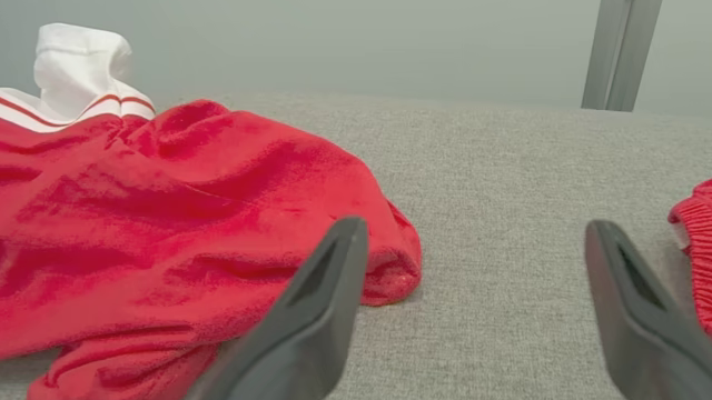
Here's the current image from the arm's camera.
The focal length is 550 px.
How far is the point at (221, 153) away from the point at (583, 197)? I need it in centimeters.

20.3 centimeters

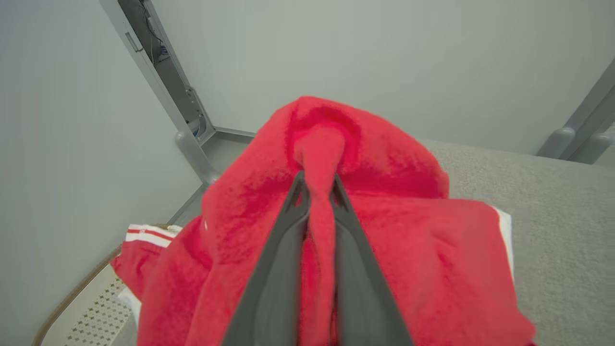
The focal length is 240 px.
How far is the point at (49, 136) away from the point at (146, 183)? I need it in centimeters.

18.5 centimeters

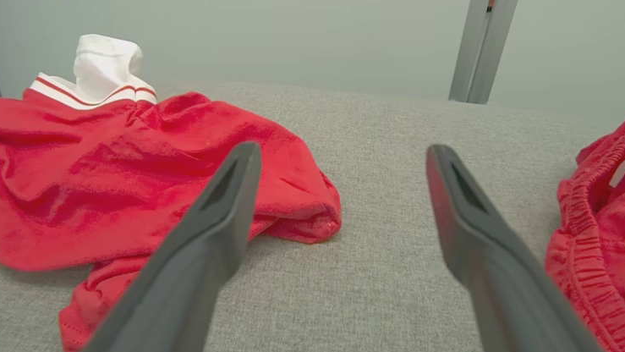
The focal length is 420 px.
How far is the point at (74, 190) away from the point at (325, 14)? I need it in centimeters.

56.6 centimeters

